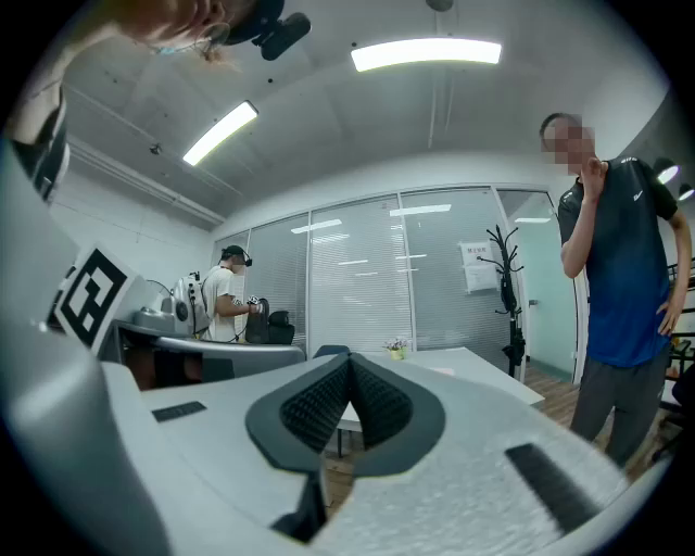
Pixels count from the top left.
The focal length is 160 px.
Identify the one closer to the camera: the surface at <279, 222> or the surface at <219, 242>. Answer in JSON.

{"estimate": "surface at <279, 222>"}

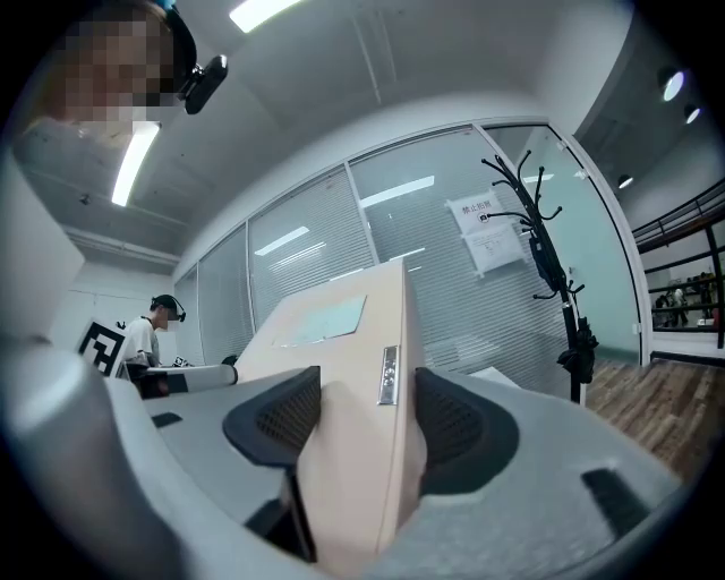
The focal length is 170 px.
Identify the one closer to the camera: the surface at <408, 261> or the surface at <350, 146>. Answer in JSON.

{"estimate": "surface at <408, 261>"}

